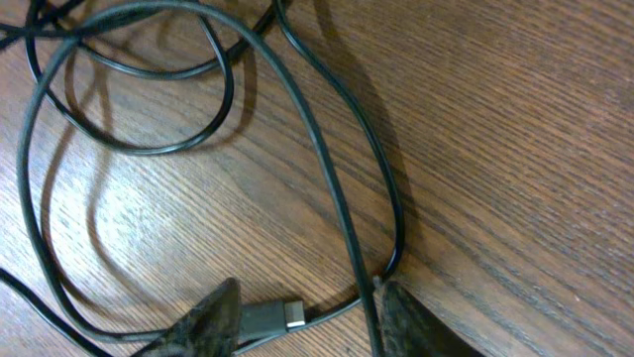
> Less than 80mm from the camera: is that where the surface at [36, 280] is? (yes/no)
no
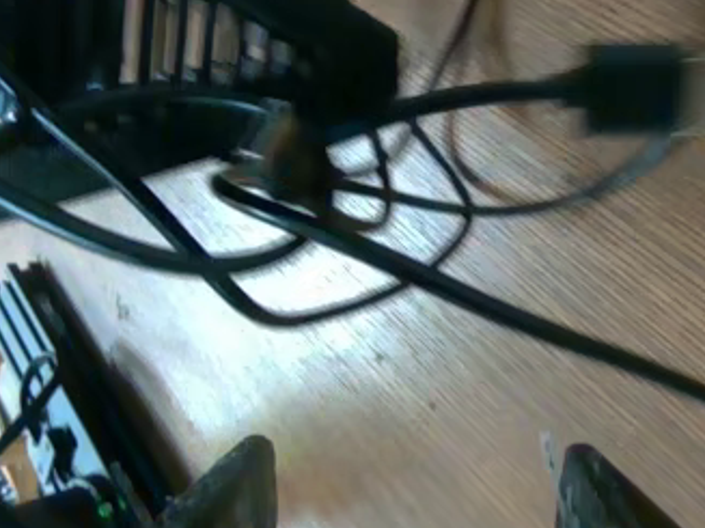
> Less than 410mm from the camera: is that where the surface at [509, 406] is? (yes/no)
yes
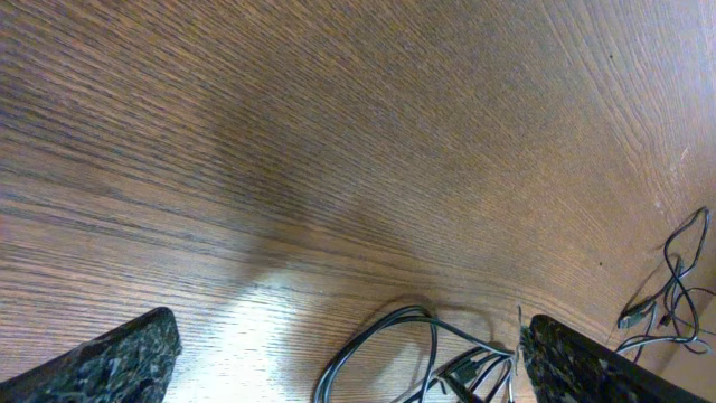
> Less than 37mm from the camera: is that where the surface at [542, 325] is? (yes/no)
no
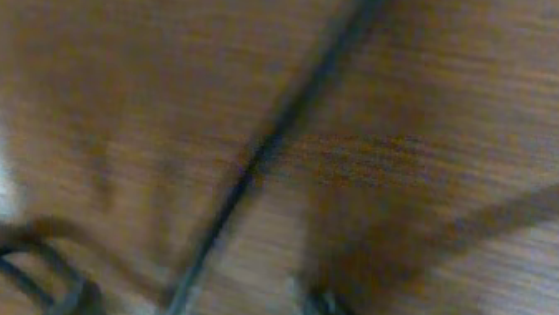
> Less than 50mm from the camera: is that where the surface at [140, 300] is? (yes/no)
no
